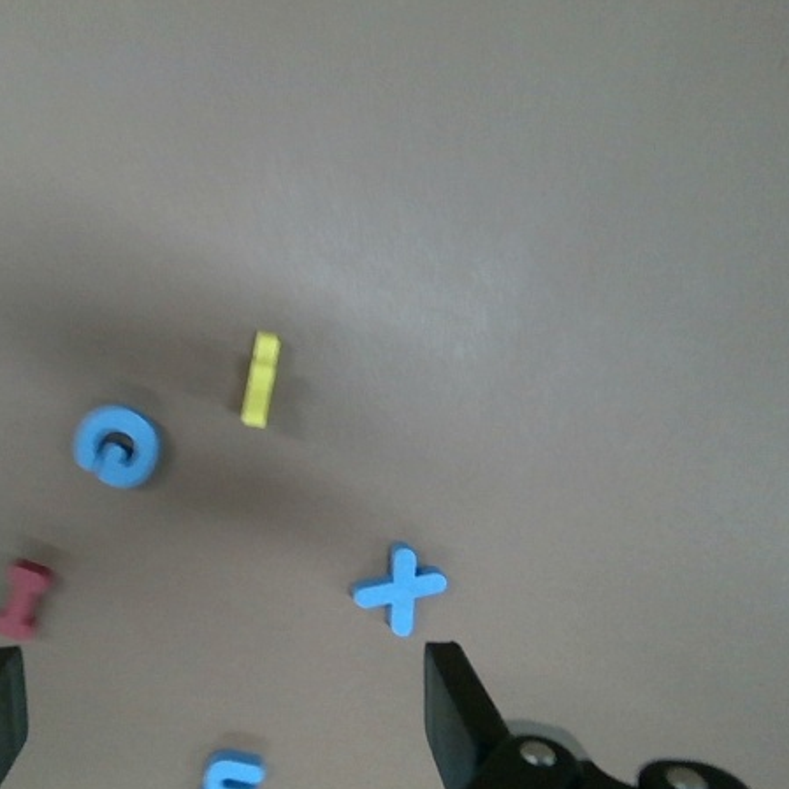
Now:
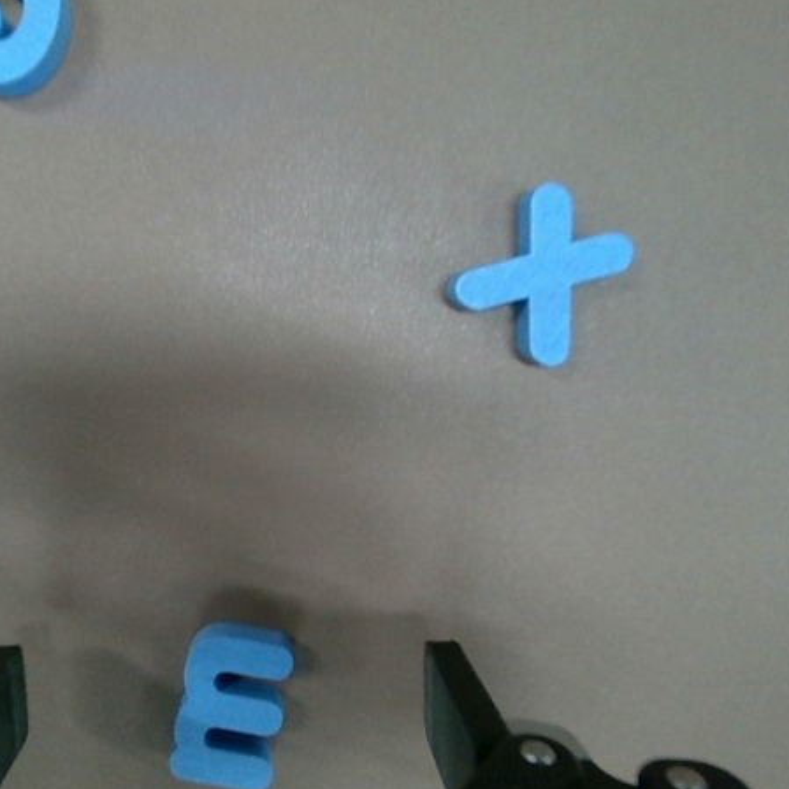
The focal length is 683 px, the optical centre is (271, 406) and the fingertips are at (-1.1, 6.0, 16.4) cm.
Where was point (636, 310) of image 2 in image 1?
[449, 606]
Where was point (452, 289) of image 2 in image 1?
[353, 594]
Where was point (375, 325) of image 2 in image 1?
[311, 607]
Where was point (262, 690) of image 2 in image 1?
[247, 788]
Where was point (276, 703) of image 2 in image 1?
out of view
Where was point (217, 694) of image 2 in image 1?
out of view
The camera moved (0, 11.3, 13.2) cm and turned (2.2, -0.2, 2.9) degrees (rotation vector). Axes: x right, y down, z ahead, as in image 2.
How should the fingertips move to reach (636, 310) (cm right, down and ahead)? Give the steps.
Same point in image 1: (449, 606)
Lens distortion: small
Without the rotation = (449, 606) rotated by (-2.2, 0.2, -2.9) degrees = (464, 626)
Disparity in y = 626 - 310 = 316 px
Pixels from centre = 626 - 406 = 220 px
Depth = (focal length · move down - pixels from centre · move ahead) / disparity = (683 · 11.3 - 220 · 13.2) / 316 = (7717.9 - 2904) / 316 = 4813.9 / 316 = 15.2 cm
Right of the camera = (x - centre x) · depth / focal length = (636 - 271) · 15.2 / 683 = 8.1 cm
Down from the camera = (y - centre y) · depth / focal length = (310 - 406) · 15.2 / 683 = -2.1 cm
From the fingertips = (right, down, depth) - fingertips = (8.1, -2.1, 15.2) - (-1.1, 6.0, 16.4) = (9.2, -8.1, -1.2) cm
Is that point where the fingertips would close? no
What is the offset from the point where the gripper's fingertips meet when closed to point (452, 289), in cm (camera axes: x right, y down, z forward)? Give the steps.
Same point in image 1: (353, 594)
Lens distortion: small
Without the rotation = (353, 594) rotated by (-2.2, 0.2, -2.9) degrees = (367, 618)
Disparity in y = 618 - 289 = 329 px
Pixels from centre = 618 - 406 = 212 px
Depth = (focal length · move down - pixels from centre · move ahead) / disparity = (683 · 11.3 - 212 · 13.2) / 329 = (7717.9 - 2798.4) / 329 = 4919.5 / 329 = 15.0 cm
Right of the camera = (x - centre x) · depth / focal length = (452 - 271) · 15.0 / 683 = 4.0 cm
Down from the camera = (y - centre y) · depth / focal length = (289 - 406) · 15.0 / 683 = -2.6 cm
From the fingertips = (right, down, depth) - fingertips = (4.0, -2.6, 15.0) - (-1.1, 6.0, 16.4) = (5.1, -8.6, -1.4) cm
Is that point where the fingertips would close? no
